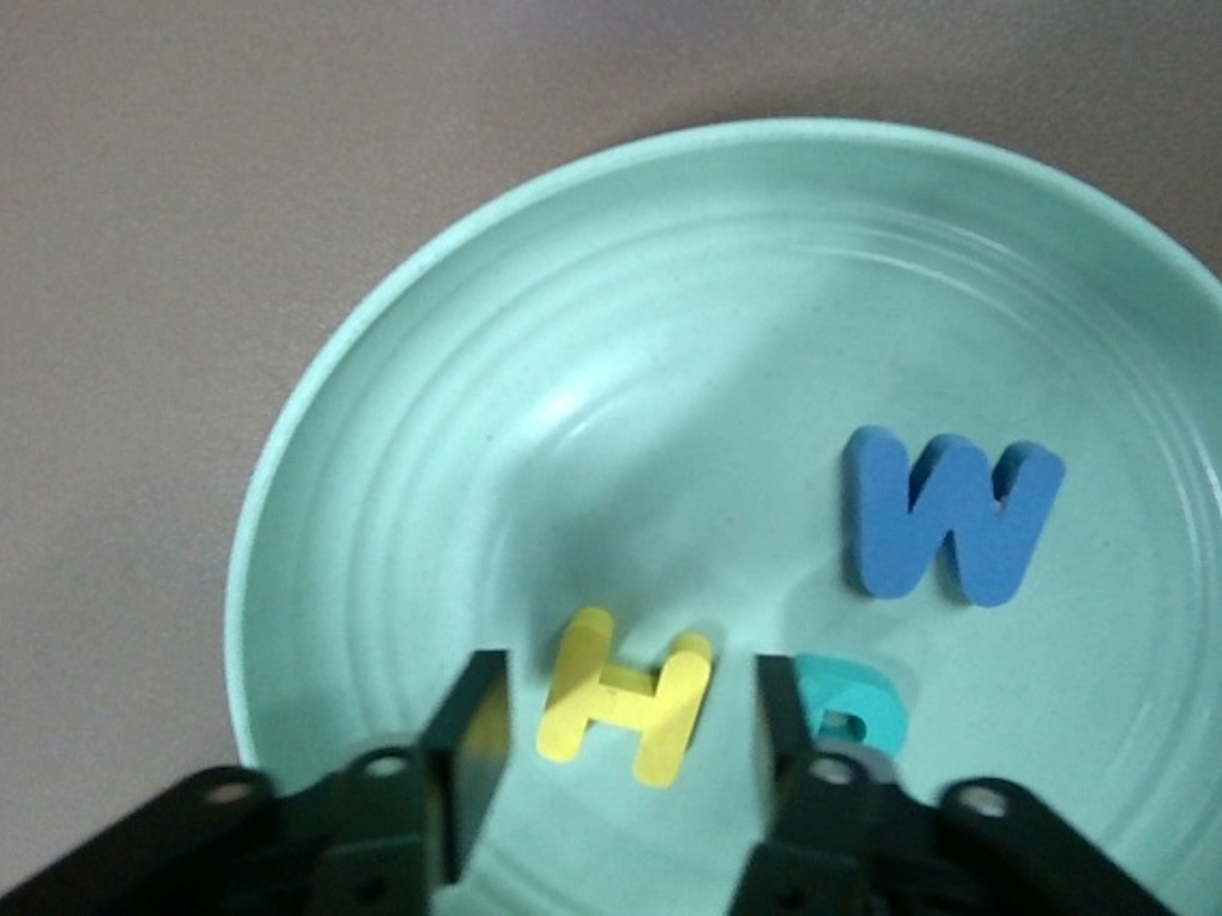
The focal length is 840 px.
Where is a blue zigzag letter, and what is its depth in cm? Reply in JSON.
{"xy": [904, 516], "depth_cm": 15.6}
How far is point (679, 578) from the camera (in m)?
0.168
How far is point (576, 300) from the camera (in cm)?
15.3
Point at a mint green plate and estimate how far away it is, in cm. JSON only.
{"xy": [598, 399], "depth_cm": 15.9}
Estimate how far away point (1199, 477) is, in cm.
15.4
